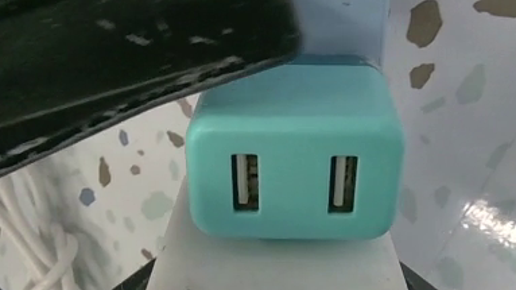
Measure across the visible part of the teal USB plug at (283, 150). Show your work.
Physical span ≈ 3.9 cm
Edge pixels: (186, 150), (403, 150)
Span in pixels = 403 − 186 = 217 px
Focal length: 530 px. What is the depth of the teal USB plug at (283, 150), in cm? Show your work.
Distance from the camera = focal length × physical span / span in pixels = 530 × 3.9 / 217 = 9.5 cm
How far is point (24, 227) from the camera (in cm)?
35.7
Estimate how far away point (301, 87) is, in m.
0.104
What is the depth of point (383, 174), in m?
0.096
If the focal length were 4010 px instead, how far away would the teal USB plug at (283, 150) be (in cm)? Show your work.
Distance from the camera = focal length × physical span / span in pixels = 4010 × 3.9 / 217 = 72.1 cm
